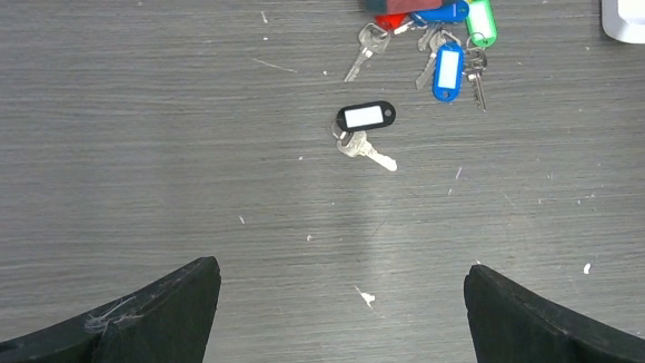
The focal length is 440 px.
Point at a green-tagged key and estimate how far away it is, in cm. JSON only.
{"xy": [482, 21], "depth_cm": 36.0}
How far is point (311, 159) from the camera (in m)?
0.36
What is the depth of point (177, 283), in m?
0.12
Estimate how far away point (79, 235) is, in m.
0.35
